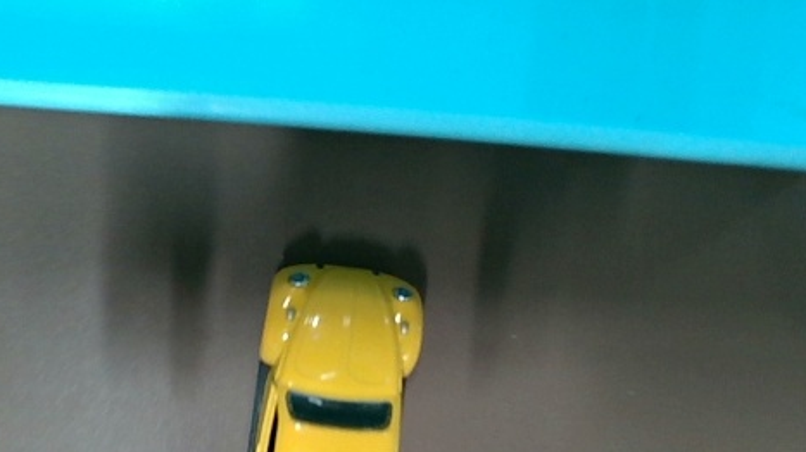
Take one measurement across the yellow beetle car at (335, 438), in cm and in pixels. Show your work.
Real span ≈ 3.9 cm
Edge pixels: (252, 424), (400, 450)
Apparent span = √((400 - 252)² + (450 - 424)²) = 150 px
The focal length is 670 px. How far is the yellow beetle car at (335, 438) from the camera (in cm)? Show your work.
Distance from the camera = focal length × real span / apparent span = 670 × 3.9 / 150 = 17.4 cm
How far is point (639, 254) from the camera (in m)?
0.203
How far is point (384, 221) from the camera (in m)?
0.197
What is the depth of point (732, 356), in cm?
21.0
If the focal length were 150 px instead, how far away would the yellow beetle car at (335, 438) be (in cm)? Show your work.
Distance from the camera = focal length × real span / apparent span = 150 × 3.9 / 150 = 3.9 cm
